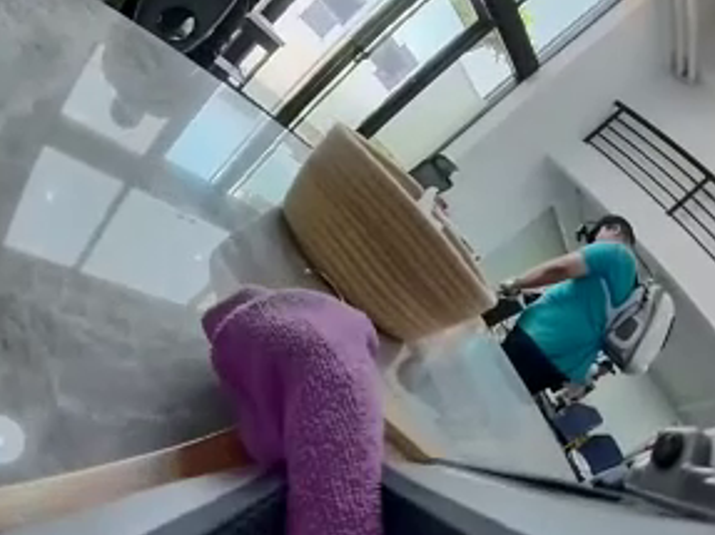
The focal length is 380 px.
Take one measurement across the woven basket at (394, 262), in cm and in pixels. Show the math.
Real size: about 17.6 cm
Edge pixels: (307, 163), (455, 322)
Size in the image = sqrt((455 - 307)^2 + (322 - 163)^2) = 217 px
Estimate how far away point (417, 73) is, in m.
3.49
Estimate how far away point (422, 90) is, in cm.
360.5
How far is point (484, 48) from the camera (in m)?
3.48
